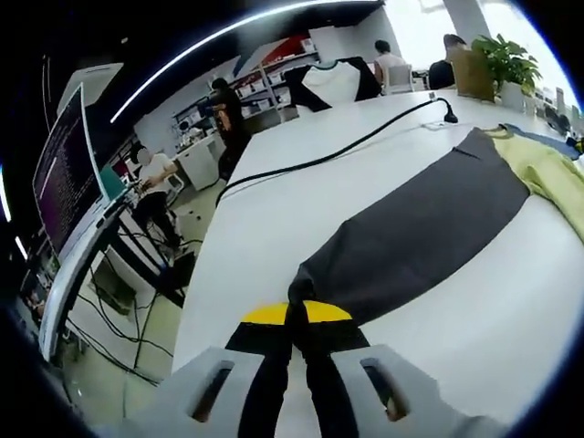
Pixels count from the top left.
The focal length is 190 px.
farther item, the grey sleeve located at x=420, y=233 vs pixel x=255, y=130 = Pixel x=255, y=130.
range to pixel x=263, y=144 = 22.5 inches.
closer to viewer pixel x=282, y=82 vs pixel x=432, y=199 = Pixel x=432, y=199.
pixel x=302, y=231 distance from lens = 7.6 inches.
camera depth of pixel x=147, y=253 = 44.5 inches.
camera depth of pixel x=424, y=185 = 7.0 inches.
